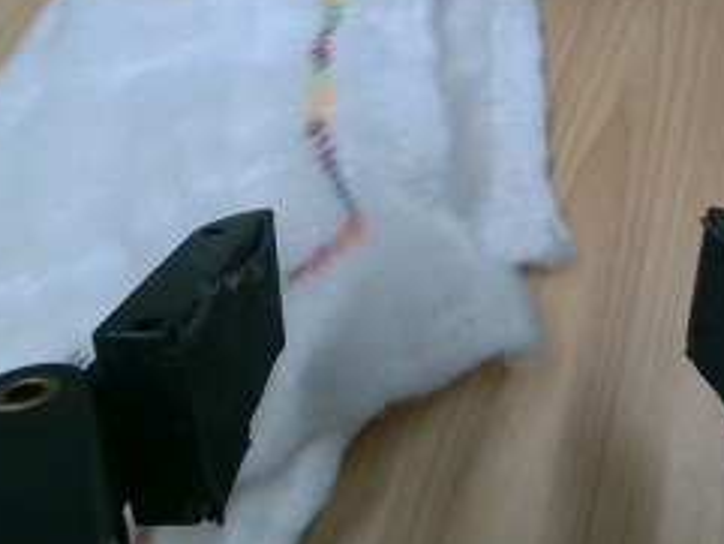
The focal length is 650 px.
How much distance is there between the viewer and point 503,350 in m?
0.128

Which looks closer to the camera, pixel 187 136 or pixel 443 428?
pixel 443 428

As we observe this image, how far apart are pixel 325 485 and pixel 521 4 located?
13.0 centimetres

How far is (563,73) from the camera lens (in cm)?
16.0

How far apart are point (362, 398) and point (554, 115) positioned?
8.3 centimetres

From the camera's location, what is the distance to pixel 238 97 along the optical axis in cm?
14.6

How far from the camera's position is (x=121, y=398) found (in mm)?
73

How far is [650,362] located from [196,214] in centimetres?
9.6

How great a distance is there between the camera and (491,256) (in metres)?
0.136

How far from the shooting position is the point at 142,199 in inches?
5.76

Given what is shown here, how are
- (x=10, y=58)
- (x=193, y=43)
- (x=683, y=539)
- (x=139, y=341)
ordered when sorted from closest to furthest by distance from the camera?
(x=139, y=341)
(x=683, y=539)
(x=193, y=43)
(x=10, y=58)

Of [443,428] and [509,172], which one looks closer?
[443,428]

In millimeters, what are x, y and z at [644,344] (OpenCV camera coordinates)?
(57, 15, 125)

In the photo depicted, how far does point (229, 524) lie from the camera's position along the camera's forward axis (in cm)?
12.2

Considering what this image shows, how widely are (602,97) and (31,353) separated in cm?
13.8

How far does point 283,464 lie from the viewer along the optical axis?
12.4 cm

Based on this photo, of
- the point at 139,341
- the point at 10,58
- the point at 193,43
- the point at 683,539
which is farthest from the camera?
the point at 10,58

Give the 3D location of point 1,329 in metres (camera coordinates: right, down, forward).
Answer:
(-0.074, 0.012, 0.145)

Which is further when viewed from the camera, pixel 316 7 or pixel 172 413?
pixel 316 7

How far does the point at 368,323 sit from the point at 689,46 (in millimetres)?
111

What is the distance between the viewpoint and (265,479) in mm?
124

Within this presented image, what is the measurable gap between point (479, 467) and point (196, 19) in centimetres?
12.0

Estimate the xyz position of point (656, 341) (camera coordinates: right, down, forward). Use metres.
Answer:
(0.059, 0.014, 0.125)
